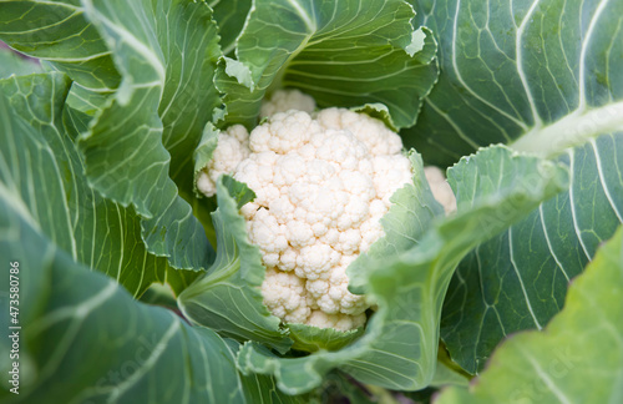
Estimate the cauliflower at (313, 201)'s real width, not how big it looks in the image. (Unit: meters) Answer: 0.145
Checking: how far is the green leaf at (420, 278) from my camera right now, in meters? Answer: 0.443
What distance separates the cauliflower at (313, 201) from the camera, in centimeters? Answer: 55.0
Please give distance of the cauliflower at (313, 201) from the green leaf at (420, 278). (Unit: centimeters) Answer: 12.6
